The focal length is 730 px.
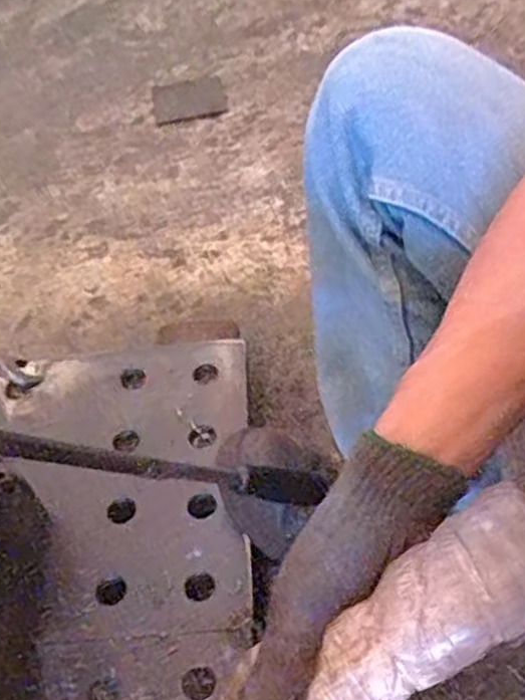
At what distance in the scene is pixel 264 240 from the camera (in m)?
1.016

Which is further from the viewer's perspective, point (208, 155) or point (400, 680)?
point (208, 155)

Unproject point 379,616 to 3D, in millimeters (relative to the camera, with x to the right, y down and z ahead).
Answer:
(54, 122, 326)

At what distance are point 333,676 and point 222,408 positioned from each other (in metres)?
0.411

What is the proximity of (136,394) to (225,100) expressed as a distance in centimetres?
69.1

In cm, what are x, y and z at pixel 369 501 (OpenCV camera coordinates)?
(5.5, 7.7, 36.5)

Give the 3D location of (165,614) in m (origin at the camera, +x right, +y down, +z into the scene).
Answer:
(-0.080, 0.217, 0.585)

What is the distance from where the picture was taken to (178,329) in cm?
83.9

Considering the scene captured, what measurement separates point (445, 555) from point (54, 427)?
0.475m

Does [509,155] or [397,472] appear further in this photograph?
[509,155]

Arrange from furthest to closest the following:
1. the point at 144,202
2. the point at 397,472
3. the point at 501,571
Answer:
the point at 144,202 → the point at 397,472 → the point at 501,571

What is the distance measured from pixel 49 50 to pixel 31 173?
37.0cm

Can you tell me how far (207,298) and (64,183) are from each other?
1.154 ft

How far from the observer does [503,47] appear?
1306 millimetres

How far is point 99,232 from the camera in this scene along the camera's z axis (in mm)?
1052

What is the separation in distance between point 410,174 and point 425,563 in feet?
0.757

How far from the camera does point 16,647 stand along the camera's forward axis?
571 millimetres

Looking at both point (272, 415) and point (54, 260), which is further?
point (54, 260)

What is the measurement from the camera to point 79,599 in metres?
0.600

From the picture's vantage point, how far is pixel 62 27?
1.464m

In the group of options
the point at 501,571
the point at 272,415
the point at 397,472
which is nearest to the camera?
the point at 501,571

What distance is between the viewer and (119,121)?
48.97 inches

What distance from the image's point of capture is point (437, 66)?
17.53 inches
